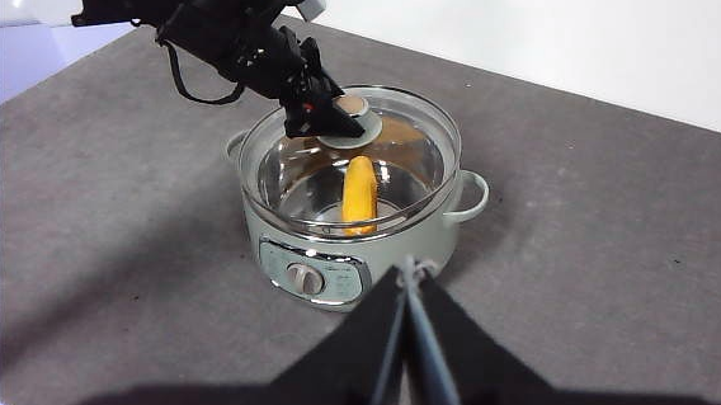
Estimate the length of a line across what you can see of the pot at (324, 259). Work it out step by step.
True size ~ 24.1 cm
Opposite edges: (250, 236), (459, 149)
Size in pixels = sqrt((459 - 250)**2 + (236 - 149)**2) = 226 px
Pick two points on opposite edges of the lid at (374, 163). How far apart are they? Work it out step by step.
True size ~ 23.6 cm
Opposite edges: (240, 163), (457, 163)
Size in pixels = 457 - 240 = 217 px
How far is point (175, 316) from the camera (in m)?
0.63
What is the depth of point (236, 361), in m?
0.60
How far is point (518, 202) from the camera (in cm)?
76.1
